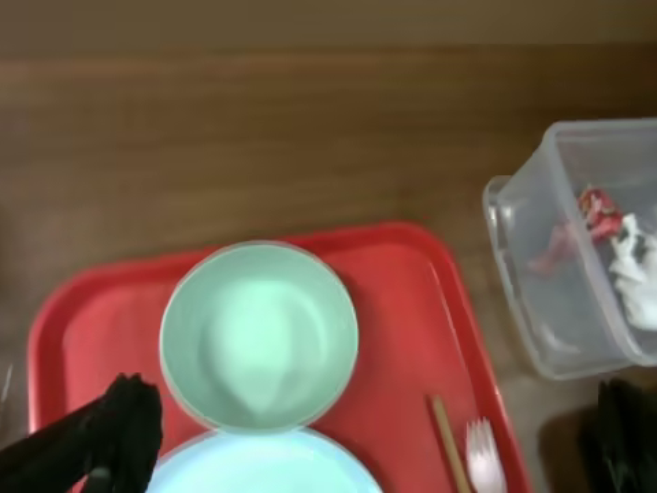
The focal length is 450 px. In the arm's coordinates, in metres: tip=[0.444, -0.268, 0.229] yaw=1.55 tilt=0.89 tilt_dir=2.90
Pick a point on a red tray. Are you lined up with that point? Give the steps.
Red tray: at (407, 315)
Spot straight below the gripper: (289, 426)
Offset right in the picture ≈ 0.088 m
Offset up in the picture ≈ 0.086 m
Picture right, in the arm's axes = (cos(yaw), sin(yaw)) = (cos(1.55), sin(1.55)) = (0.021, 1.000)
Picture up, in the arm's axes = (-sin(yaw), cos(yaw)) = (-1.000, 0.021)
Move = offset right * picture right + offset up * picture up = 0.088 * (0.021, 1.000) + 0.086 * (-1.000, 0.021) = (-0.084, 0.090) m
New position = tip + move = (0.444, -0.268) + (-0.084, 0.090) = (0.360, -0.178) m
Length of the move = sqrt((-0.084)^2 + 0.090^2) = 0.123 m
Lined up (within 0.02 m)? 0.123 >= 0.02, so no
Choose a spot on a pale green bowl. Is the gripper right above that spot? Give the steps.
Pale green bowl: at (259, 336)
Spot straight below the gripper: (289, 426)
Offset right in the picture ≈ -0.025 m
Offset up in the picture ≈ 0.061 m
Picture right, in the arm's axes = (cos(yaw), sin(yaw)) = (cos(1.55), sin(1.55)) = (0.021, 1.000)
Picture up, in the arm's axes = (-sin(yaw), cos(yaw)) = (-1.000, 0.021)
Move = offset right * picture right + offset up * picture up = -0.025 * (0.021, 1.000) + 0.061 * (-1.000, 0.021) = (-0.062, -0.024) m
New position = tip + move = (0.444, -0.268) + (-0.062, -0.024) = (0.382, -0.292) m
Length of the move = sqrt((-0.062)^2 + (-0.024)^2) = 0.066 m
Lined up (within 0.02 m)? 0.066 >= 0.02, so no
